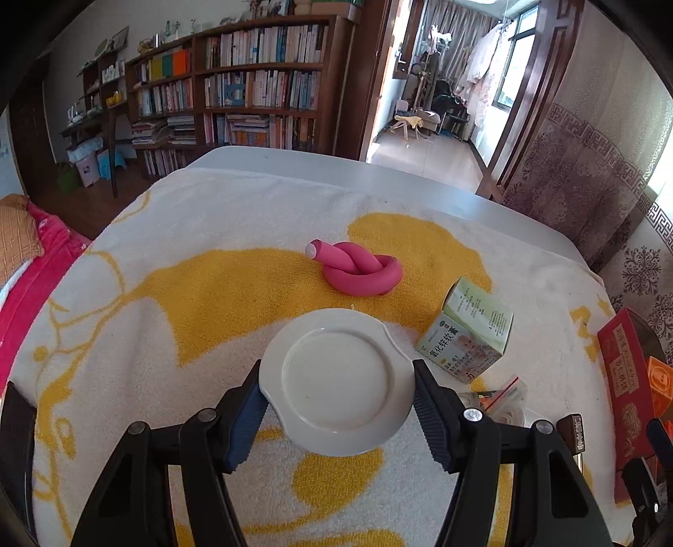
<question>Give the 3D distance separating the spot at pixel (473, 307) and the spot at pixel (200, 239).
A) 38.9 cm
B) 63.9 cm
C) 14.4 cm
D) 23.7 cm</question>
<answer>D) 23.7 cm</answer>
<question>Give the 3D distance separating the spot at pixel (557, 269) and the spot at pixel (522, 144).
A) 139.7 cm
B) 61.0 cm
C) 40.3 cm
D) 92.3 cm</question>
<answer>D) 92.3 cm</answer>
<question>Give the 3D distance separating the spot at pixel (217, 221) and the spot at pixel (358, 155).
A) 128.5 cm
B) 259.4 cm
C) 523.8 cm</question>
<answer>A) 128.5 cm</answer>
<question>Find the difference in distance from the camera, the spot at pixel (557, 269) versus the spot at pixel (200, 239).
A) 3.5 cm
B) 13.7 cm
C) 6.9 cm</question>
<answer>C) 6.9 cm</answer>
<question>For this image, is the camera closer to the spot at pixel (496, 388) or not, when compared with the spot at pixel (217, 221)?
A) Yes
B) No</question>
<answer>A) Yes</answer>
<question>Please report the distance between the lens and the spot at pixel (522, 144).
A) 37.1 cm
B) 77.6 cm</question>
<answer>B) 77.6 cm</answer>
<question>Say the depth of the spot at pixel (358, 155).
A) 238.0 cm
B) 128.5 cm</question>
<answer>B) 128.5 cm</answer>
